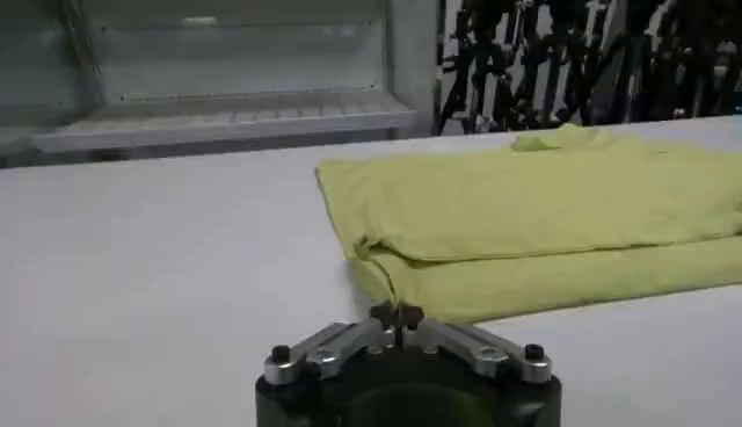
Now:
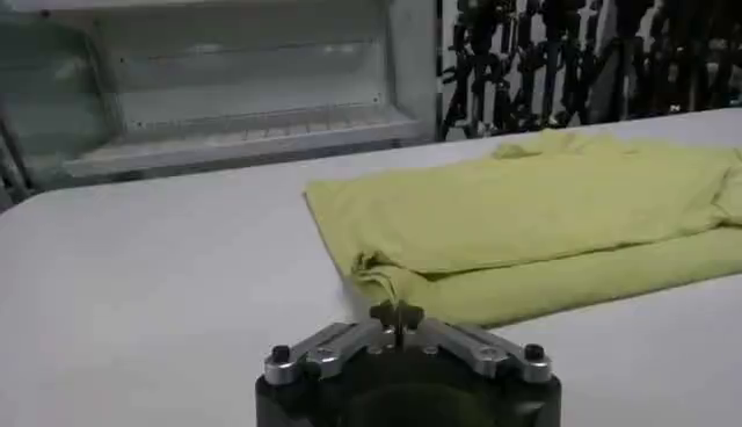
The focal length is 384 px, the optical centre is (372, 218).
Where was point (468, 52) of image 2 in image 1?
[471, 41]
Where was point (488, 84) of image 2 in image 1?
[490, 75]
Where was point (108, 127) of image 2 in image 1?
[86, 100]
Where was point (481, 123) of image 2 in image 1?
[480, 116]
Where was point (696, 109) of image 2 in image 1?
[701, 114]
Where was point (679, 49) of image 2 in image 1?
[688, 50]
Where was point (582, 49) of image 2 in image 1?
[588, 44]
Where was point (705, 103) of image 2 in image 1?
[709, 108]
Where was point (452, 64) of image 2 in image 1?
[453, 53]
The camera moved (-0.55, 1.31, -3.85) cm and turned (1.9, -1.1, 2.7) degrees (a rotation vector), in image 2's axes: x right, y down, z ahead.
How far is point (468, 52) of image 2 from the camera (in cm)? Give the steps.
Match in image 1: (471, 41)
Lens distortion: small
Without the rotation = (471, 41) rotated by (-1.9, 1.1, -2.7) degrees = (469, 51)
Shift in x = 469 - 468 = 1 px, too small to triangulate
Depth by eye ≈ 119.9 cm
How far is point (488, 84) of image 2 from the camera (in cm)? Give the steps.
Match in image 1: (490, 75)
Lens distortion: small
Without the rotation = (490, 75) rotated by (-1.9, 1.1, -2.7) degrees = (490, 83)
Shift in x = 490 - 488 = 2 px, too small to triangulate
Depth by eye ≈ 113.9 cm
